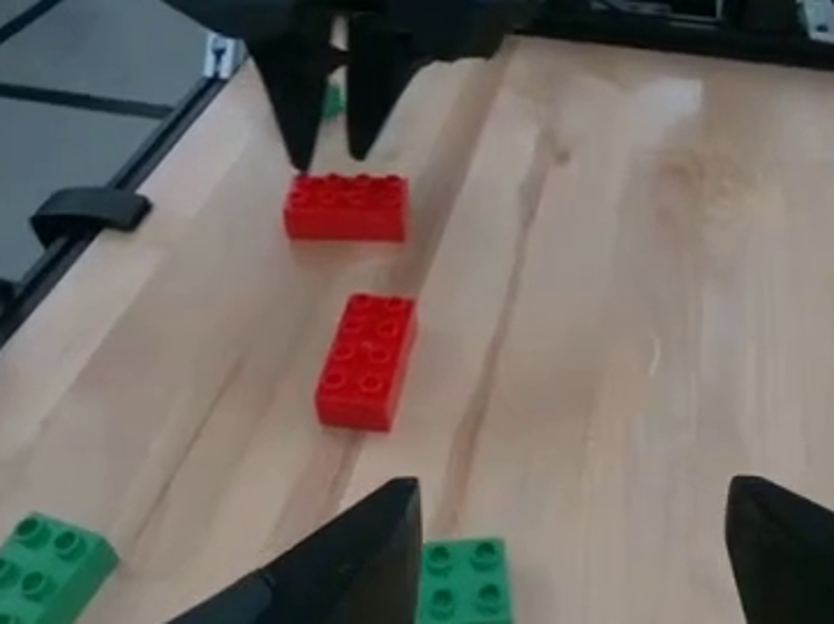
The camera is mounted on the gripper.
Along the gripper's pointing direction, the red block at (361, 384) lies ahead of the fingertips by nineteen centimetres.
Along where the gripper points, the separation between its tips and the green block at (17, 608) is eleven centimetres.
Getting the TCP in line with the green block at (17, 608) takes seventeen centimetres to the left and ten centimetres down.
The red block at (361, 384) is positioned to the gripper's left.
